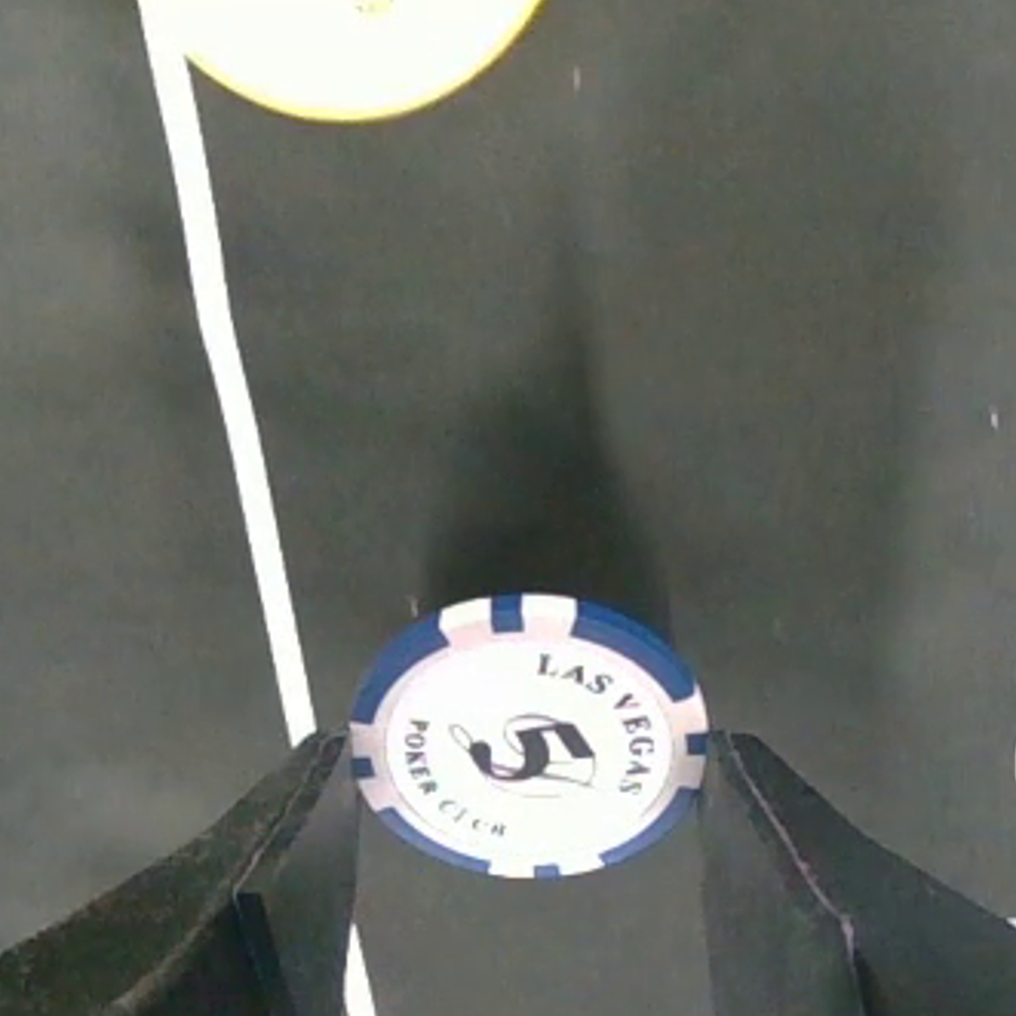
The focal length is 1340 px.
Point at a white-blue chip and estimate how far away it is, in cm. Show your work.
Location: (526, 713)
Opposite edges: (351, 736), (707, 736)
Size in the image = 707 - 351 = 356 px
True size ≈ 3.9 cm
Depth = focal length × true size / size in the image = 1340 × 3.9 / 356 = 14.7 cm
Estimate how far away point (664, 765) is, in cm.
14.6
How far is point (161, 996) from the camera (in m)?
0.08
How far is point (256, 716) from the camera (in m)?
0.18
